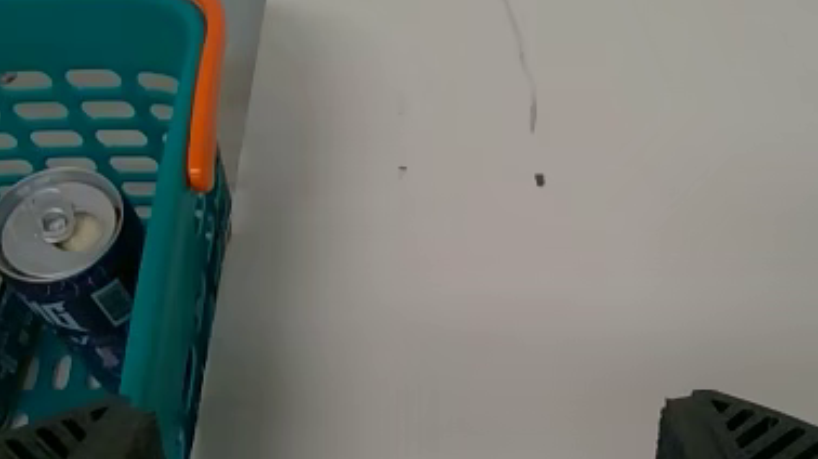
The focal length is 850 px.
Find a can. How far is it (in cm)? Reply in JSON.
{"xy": [66, 237], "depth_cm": 33.3}
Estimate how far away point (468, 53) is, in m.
0.39
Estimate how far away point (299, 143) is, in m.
0.37
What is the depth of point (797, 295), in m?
0.33
